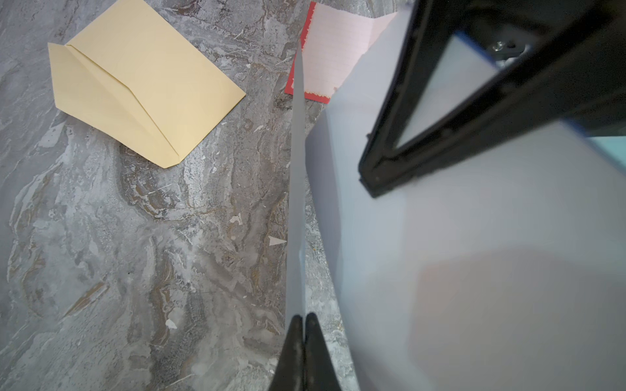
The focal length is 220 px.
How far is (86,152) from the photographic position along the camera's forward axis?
0.821 ft

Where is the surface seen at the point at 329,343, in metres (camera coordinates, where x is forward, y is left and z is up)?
(0.217, -0.016, -0.138)

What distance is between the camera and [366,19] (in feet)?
0.94

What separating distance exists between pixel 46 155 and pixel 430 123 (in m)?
0.39

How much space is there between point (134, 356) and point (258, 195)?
7.58 inches

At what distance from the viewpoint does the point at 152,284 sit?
0.22 meters

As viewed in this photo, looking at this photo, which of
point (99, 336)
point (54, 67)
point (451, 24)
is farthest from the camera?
point (54, 67)

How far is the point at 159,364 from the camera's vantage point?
21.0 cm

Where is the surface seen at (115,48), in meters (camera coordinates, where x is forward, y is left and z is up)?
(0.273, 0.248, 0.173)

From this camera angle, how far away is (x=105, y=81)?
267mm

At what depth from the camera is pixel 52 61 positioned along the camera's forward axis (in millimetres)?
248

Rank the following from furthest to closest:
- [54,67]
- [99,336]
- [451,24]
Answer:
[54,67] → [99,336] → [451,24]

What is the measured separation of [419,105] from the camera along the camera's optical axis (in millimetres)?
85

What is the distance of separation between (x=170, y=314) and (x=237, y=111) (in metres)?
0.22

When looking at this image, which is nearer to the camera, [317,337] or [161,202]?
[317,337]

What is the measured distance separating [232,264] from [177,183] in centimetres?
10.7

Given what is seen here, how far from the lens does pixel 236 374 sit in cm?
21.1

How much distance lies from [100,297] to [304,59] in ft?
1.10

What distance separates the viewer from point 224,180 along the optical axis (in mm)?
247

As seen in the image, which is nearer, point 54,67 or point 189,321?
point 189,321

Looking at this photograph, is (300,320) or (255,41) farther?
(255,41)

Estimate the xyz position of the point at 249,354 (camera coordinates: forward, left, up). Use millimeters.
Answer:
(214, 63, -148)
